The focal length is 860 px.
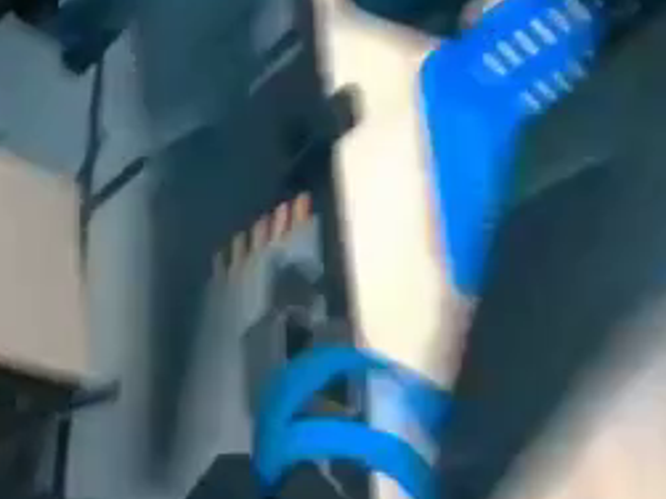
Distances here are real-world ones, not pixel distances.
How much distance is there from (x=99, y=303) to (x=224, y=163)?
223.4 centimetres

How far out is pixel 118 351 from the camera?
208.9 cm

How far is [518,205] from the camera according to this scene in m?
0.120

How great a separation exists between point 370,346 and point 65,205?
2312mm

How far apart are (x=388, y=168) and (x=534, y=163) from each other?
0.316 meters

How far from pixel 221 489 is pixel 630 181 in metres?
0.058

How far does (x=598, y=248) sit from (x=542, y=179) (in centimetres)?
1.5

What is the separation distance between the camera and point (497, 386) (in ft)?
0.336

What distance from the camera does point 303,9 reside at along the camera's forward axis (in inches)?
21.47

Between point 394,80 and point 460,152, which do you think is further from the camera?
point 394,80

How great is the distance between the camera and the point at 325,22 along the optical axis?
1.717 feet

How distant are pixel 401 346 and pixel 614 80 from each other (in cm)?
27.7

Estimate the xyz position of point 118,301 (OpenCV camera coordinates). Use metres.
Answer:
(-0.563, 0.133, 2.185)

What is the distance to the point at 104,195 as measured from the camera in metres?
2.499

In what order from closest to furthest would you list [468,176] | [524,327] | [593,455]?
[524,327] < [593,455] < [468,176]

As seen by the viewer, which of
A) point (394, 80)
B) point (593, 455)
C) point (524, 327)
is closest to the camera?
point (524, 327)

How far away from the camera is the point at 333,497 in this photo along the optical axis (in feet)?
0.297

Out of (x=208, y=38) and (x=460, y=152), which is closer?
(x=208, y=38)

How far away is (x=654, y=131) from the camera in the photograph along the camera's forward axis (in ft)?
0.345

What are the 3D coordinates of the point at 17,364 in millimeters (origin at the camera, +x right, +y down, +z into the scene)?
(-784, 283, 2025)

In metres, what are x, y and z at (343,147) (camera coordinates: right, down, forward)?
(0.003, -0.053, 0.467)

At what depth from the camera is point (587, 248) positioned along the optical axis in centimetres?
10.4
